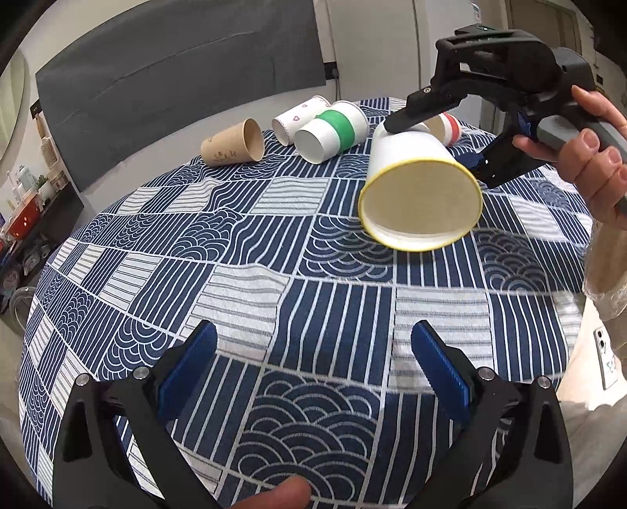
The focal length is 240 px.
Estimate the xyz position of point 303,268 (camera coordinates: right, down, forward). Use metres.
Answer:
(-0.007, 0.010, 0.188)

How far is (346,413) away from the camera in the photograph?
0.111 m

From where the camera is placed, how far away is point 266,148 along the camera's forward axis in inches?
14.60

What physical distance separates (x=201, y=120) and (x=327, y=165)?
74.6 cm

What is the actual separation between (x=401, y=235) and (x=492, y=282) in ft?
0.296

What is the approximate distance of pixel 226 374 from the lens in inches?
5.28

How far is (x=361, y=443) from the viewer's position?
97mm

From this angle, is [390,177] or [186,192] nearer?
[390,177]

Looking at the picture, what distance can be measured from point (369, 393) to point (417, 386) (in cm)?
2.8

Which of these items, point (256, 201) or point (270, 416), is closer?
point (270, 416)

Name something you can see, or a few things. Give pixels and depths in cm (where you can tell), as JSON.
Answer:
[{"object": "phone", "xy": [605, 361]}, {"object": "round table", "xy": [242, 289], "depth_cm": 18.0}, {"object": "dark panel", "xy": [176, 78], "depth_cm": 58.6}]

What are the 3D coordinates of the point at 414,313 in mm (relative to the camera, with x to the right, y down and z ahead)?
(68, 39, 148)

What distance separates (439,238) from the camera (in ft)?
0.482

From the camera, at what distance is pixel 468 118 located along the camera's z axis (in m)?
0.770

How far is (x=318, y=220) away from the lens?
0.225 m

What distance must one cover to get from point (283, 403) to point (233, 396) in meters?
0.032

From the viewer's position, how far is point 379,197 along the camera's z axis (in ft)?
0.432

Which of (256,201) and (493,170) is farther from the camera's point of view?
(256,201)
